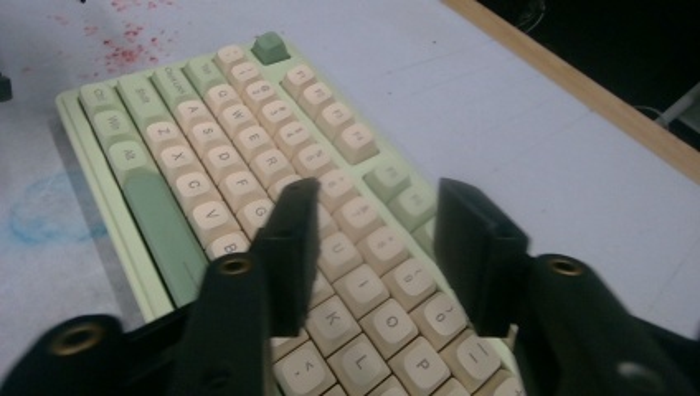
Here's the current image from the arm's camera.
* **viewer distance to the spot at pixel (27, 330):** 14.3 centimeters
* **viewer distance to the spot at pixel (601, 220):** 24.3 centimeters
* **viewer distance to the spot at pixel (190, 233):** 15.3 centimeters
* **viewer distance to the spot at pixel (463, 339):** 14.0 centimeters
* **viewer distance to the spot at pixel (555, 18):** 154.4 centimeters
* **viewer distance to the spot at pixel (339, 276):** 15.1 centimeters
